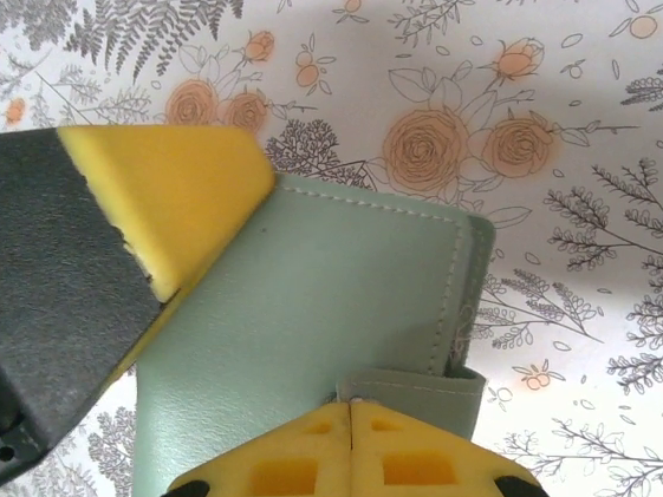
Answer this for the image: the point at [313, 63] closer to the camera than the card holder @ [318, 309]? no
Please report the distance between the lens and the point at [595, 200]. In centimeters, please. 18.1
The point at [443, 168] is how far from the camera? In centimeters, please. 20.9
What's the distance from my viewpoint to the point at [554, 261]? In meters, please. 0.185
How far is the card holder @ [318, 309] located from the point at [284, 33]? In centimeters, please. 20.2
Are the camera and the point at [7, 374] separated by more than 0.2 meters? no
